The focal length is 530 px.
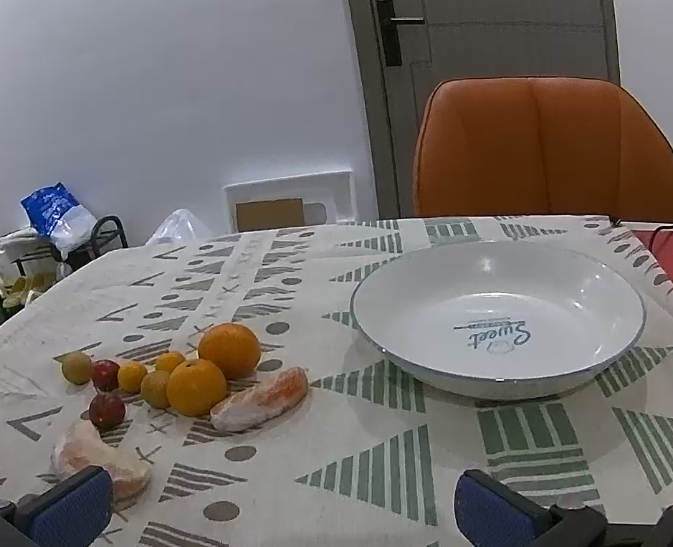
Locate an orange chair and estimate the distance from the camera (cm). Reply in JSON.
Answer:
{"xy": [550, 150], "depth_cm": 83.6}

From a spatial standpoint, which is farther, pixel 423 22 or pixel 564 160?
pixel 423 22

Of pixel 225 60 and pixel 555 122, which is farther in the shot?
pixel 225 60

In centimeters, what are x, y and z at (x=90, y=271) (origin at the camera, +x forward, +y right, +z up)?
(64.1, -31.5, 0.9)

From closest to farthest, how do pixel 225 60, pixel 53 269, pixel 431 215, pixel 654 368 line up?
pixel 654 368, pixel 431 215, pixel 225 60, pixel 53 269

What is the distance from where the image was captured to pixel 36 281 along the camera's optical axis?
6.560ft

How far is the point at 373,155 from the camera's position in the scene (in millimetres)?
1777

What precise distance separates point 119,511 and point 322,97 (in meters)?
1.649

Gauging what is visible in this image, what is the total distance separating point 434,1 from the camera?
1559 mm

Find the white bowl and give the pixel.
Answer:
[498,373]

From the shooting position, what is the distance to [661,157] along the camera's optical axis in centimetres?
74.8

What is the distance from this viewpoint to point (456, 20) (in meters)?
1.572

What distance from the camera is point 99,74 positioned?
176.8 cm

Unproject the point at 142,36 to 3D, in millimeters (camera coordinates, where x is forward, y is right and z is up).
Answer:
(1702, -665, 871)

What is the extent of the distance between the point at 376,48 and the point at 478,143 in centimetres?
98.8

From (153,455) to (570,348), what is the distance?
0.919 feet

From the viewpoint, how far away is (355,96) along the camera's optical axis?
5.629 ft

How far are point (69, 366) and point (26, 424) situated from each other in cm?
6.0

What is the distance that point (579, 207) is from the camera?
0.834m
